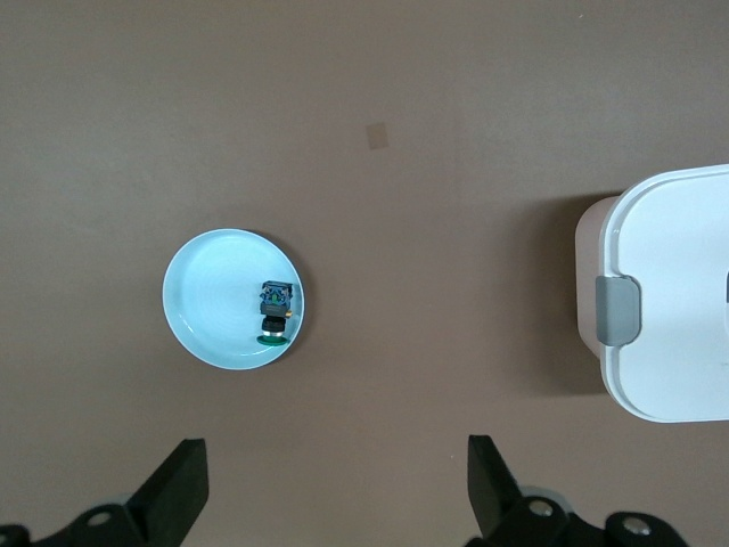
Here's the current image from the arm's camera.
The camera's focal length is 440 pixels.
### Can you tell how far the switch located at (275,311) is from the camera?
About 21.5 inches.

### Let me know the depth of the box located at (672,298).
The box located at (672,298) sits about 15.4 inches away.

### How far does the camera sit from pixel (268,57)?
Roughly 20.8 inches from the viewpoint.

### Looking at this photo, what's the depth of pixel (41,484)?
About 25.5 inches from the camera.

